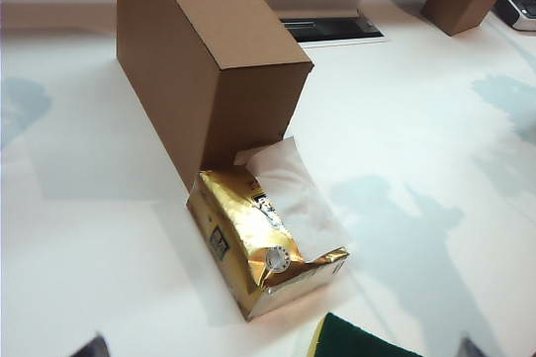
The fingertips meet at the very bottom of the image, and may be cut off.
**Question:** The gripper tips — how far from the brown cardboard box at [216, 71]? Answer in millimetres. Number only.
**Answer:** 295

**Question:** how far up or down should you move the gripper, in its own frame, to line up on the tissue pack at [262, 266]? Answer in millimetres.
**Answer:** down: 174

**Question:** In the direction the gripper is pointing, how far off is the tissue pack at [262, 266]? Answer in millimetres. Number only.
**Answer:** 231

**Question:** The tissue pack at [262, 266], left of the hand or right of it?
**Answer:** left

